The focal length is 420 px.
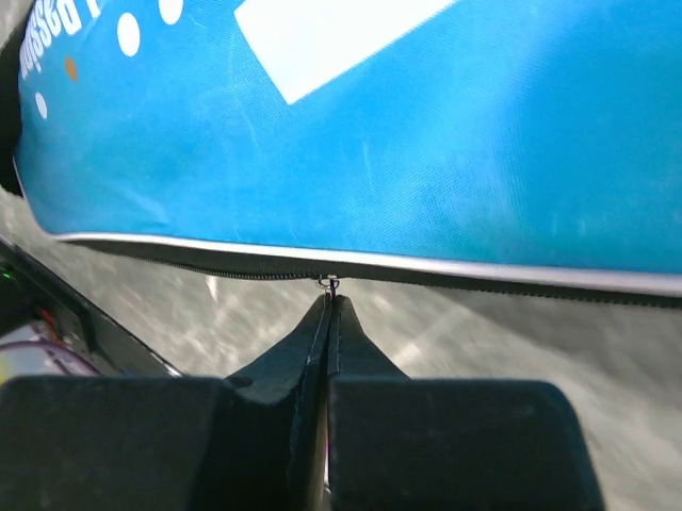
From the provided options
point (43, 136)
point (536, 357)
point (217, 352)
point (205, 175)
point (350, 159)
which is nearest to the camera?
point (350, 159)

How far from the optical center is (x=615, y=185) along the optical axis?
76mm

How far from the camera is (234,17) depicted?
0.345 ft

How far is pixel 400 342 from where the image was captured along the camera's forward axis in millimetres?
185

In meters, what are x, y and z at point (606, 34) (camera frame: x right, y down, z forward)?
(0.044, -0.037, 0.071)

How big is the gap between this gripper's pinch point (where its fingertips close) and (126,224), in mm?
88

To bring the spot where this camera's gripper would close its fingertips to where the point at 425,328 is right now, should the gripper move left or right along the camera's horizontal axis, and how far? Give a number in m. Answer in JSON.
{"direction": "right", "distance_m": 0.037}

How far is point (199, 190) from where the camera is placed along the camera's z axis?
13.4 cm

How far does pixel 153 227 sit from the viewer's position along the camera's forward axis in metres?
0.153

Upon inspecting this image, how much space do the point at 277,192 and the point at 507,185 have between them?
62 mm

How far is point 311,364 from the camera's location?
8.5 centimetres

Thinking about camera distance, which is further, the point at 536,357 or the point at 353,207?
the point at 536,357

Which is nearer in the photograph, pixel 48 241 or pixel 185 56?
pixel 185 56

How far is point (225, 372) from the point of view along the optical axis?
0.285 meters

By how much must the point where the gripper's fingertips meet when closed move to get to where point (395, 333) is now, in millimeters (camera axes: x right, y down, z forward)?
(26, 17, 34)

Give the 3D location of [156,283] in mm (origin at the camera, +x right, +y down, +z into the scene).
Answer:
(-131, 21, 283)

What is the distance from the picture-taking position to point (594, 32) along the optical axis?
0.071 meters

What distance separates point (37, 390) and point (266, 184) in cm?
9.1

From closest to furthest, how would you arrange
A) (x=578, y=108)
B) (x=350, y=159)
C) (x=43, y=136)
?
1. (x=578, y=108)
2. (x=350, y=159)
3. (x=43, y=136)

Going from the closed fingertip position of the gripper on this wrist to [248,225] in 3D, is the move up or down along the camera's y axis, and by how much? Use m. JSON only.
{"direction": "up", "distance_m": 0.027}

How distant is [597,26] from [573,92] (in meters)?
0.011

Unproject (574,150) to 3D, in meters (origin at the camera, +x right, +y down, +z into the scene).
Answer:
(0.042, -0.019, 0.078)

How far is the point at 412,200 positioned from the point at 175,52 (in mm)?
82

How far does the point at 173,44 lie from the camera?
0.388ft

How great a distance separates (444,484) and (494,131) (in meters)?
0.072

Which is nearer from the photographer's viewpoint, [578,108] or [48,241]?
[578,108]

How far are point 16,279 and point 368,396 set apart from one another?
0.492 metres
